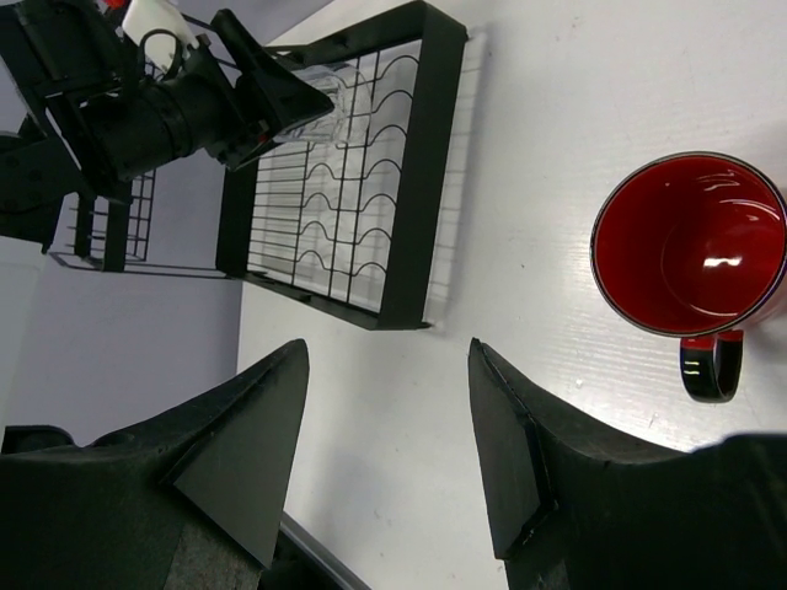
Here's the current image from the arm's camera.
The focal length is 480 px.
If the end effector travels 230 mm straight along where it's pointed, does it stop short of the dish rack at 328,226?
yes
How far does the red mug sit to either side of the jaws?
179 mm right
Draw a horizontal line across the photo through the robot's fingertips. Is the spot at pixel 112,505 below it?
yes
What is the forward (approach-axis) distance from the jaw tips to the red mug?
132 mm
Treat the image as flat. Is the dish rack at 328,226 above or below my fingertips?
above
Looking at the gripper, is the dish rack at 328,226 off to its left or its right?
left
